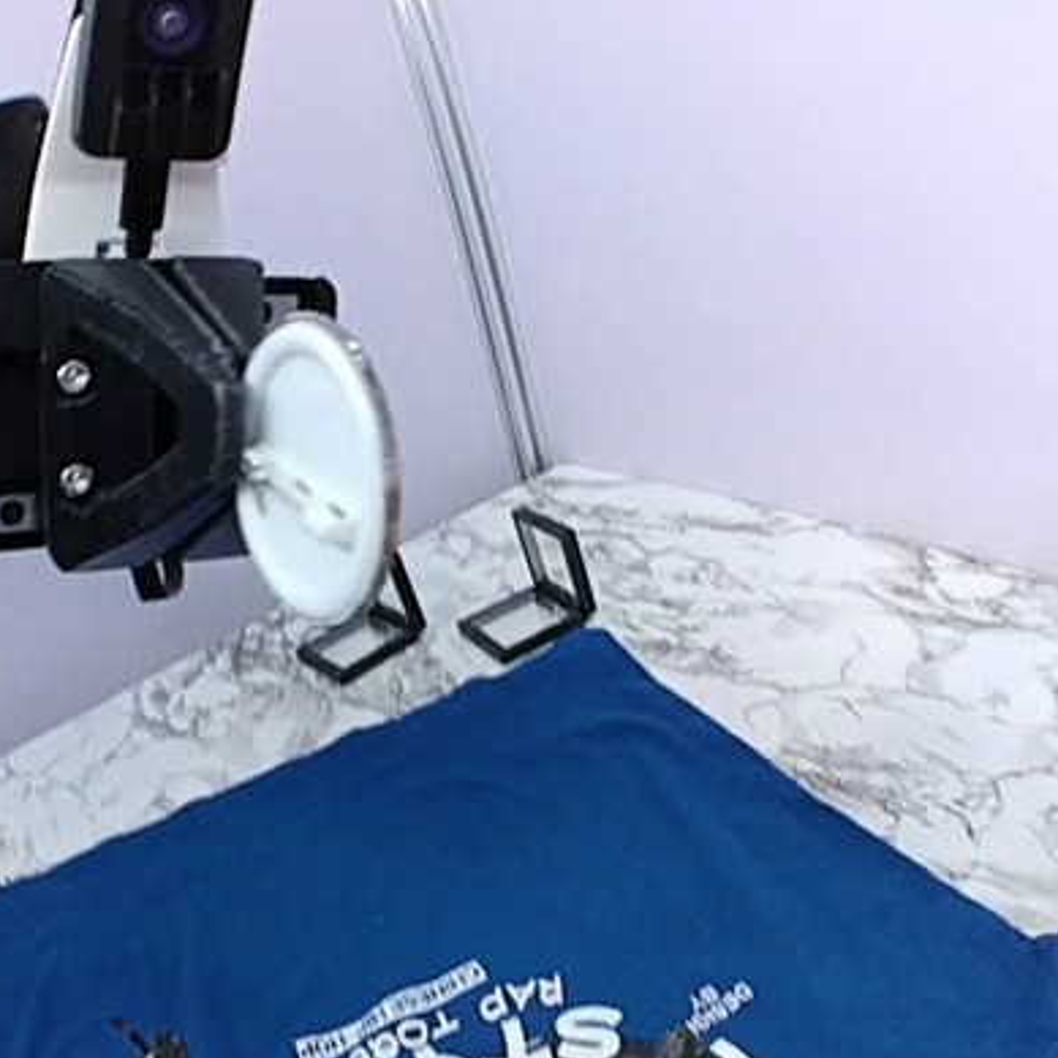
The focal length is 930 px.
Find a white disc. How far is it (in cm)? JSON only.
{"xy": [316, 499], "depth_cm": 12.0}
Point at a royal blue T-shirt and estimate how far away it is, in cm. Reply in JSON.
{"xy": [420, 947], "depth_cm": 42.1}
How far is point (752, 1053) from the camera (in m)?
0.317
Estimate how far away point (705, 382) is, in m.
0.733
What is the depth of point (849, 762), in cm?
44.8
